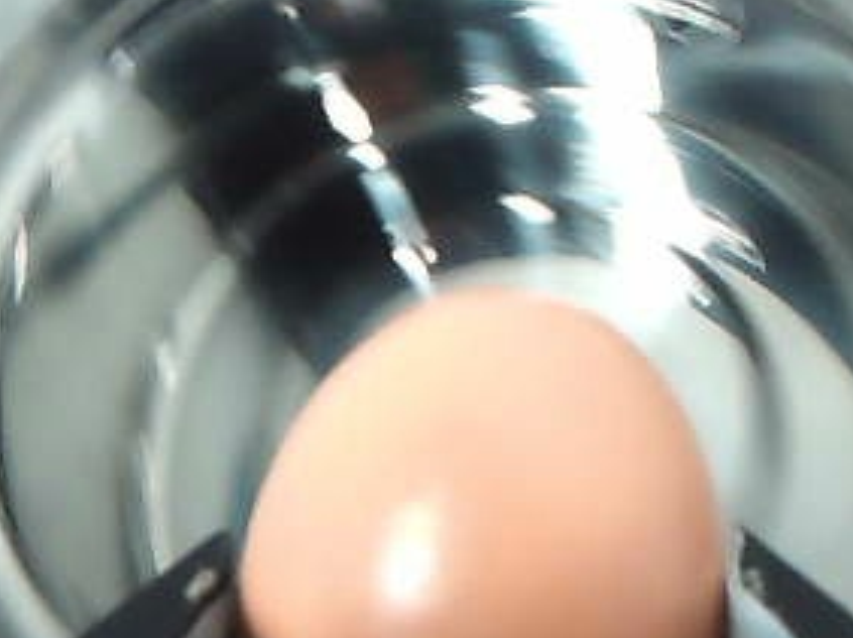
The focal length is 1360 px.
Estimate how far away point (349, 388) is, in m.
0.12
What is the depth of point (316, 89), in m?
0.36
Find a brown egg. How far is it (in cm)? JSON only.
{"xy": [485, 563], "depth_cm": 10.2}
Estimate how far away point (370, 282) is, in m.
0.39
